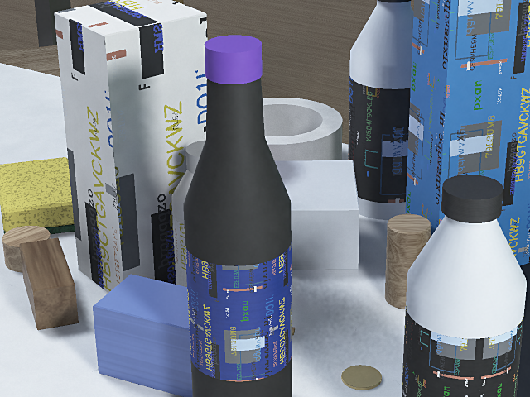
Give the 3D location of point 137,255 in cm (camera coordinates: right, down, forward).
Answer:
(-8.9, 3.9, 81.0)

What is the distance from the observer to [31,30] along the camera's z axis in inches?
156.44

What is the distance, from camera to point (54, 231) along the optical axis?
922mm

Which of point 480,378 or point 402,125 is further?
point 402,125

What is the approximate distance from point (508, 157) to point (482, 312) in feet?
0.77

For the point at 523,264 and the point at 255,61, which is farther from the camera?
the point at 523,264

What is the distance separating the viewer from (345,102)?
3.31m

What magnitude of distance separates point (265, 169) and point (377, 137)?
0.30 m

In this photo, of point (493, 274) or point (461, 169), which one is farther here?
point (461, 169)

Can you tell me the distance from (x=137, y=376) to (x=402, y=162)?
0.30 meters

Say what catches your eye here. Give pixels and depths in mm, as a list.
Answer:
- sponge (36, 195): 928 mm
- bottle (464, 300): 578 mm

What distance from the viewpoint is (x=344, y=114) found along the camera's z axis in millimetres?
3223

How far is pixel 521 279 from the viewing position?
0.59 meters

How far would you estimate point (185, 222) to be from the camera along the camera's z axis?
0.65 m

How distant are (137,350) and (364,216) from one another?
285mm

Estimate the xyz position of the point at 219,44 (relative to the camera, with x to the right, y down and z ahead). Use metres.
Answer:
(-0.024, -0.081, 0.610)

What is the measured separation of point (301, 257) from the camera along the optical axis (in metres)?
0.86

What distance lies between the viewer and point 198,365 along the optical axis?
0.68 metres
